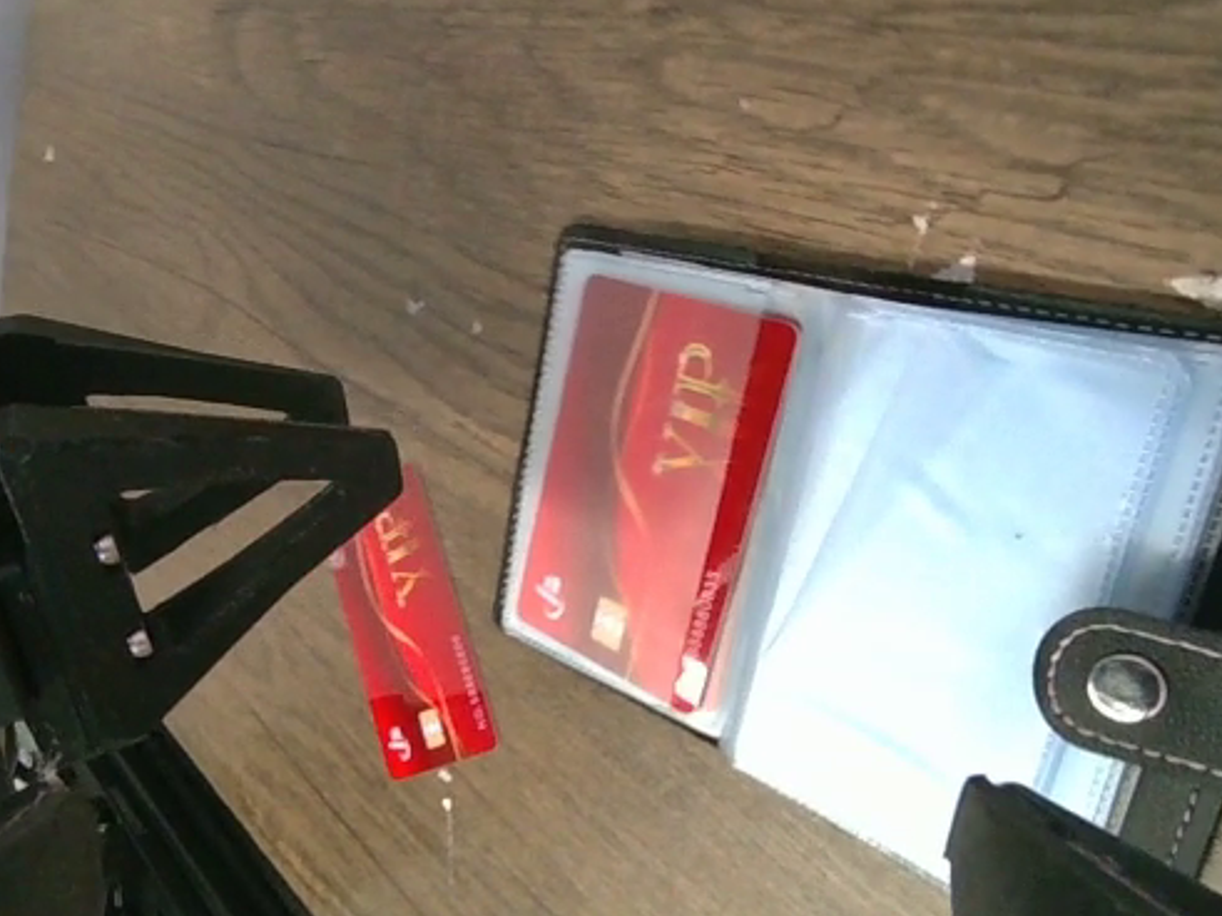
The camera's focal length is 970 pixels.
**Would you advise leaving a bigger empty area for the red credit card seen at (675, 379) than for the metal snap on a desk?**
yes

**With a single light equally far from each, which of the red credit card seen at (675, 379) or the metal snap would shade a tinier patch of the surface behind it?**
the metal snap

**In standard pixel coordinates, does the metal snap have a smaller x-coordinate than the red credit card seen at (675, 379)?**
no

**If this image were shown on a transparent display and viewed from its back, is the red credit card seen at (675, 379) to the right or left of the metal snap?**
right

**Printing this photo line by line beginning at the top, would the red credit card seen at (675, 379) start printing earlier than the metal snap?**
yes

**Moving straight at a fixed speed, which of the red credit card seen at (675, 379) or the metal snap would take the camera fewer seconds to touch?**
the metal snap

